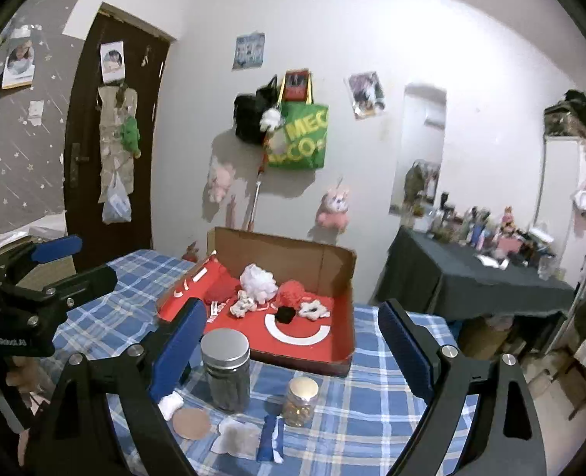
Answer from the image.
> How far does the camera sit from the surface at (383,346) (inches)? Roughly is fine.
around 17 in
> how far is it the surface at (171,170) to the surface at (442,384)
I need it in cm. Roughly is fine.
around 188 cm
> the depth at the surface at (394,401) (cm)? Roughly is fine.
around 29 cm
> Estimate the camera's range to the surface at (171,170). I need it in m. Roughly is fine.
around 1.57 m
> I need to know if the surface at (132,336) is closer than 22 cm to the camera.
no
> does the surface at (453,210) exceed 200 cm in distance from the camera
no
